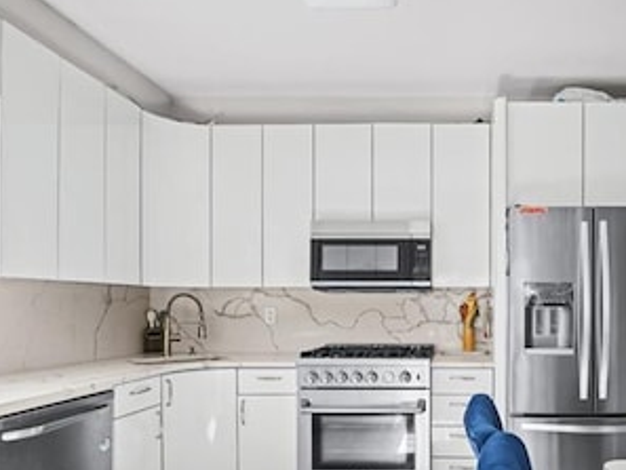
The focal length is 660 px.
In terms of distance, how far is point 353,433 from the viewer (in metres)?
3.69

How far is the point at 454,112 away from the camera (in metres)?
4.44

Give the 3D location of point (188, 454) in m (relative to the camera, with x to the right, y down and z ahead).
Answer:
(-0.69, 1.25, 3.80)

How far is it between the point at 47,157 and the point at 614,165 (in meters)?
2.95

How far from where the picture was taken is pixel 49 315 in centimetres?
364

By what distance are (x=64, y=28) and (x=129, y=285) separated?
1.47 metres

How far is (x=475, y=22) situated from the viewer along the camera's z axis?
3223 millimetres

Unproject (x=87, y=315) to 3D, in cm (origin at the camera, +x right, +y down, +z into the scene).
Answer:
(-125, 47, 400)

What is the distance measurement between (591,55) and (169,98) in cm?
275

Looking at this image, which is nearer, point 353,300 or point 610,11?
point 610,11

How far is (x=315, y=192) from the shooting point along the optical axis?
4222 millimetres

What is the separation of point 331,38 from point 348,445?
2.22m

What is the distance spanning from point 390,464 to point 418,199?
1.62 meters

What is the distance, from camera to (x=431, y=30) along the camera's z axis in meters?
3.37

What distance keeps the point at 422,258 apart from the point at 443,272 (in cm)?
19

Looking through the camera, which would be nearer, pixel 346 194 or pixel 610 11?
pixel 610 11

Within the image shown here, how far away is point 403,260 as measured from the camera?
3.95 m

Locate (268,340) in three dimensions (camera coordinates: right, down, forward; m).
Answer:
(-0.28, 0.72, 4.53)

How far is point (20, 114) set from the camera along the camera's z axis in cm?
299

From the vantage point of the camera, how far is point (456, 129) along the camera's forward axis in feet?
13.4

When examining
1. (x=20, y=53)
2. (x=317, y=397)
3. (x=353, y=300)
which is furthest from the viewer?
(x=353, y=300)

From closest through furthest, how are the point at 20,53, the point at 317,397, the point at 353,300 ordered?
the point at 20,53
the point at 317,397
the point at 353,300

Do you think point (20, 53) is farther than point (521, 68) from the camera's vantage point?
No
